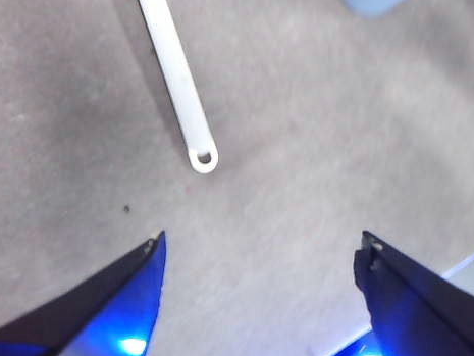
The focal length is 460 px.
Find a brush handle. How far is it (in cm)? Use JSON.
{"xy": [201, 148], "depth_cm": 33.6}
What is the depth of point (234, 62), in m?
0.367
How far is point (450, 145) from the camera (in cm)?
38.8
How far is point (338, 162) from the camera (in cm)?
36.2
